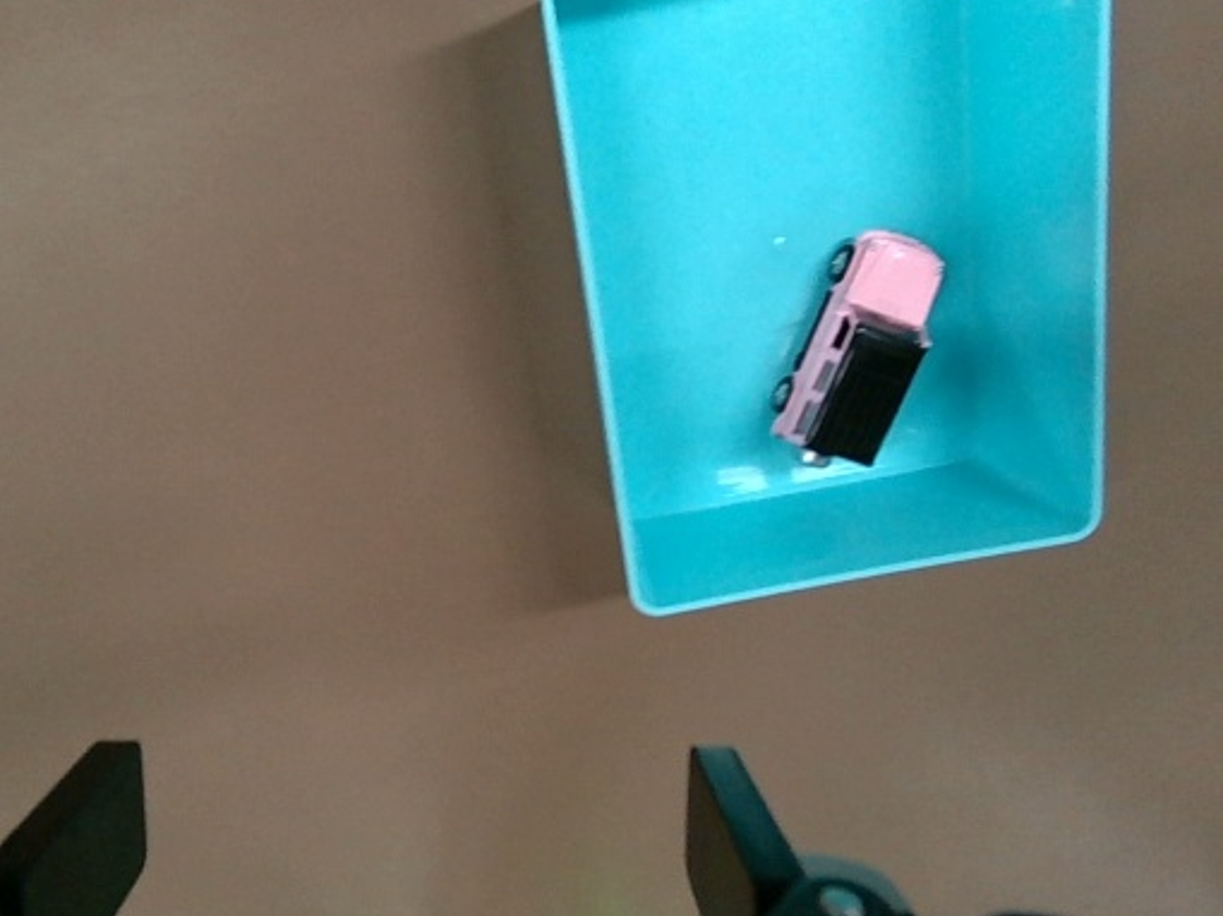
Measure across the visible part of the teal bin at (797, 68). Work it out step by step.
True size ≈ 24.8 cm
Opposite edges: (583, 268), (1105, 190)
Size in pixels = √((1105 - 583)² + (268 - 190)²) = 528 px
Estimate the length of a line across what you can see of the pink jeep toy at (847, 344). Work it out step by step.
True size ≈ 5.8 cm
Opposite edges: (812, 329), (913, 373)
Size in pixels = √((913 - 812)² + (373 - 329)²) = 110 px
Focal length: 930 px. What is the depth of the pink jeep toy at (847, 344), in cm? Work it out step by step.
Distance from the camera = focal length × true size / size in pixels = 930 × 5.8 / 110 = 49.0 cm
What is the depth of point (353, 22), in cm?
48.1
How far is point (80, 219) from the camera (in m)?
0.506
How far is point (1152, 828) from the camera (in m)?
0.645
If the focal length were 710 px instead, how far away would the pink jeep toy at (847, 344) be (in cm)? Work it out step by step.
Distance from the camera = focal length × true size / size in pixels = 710 × 5.8 / 110 = 37.4 cm
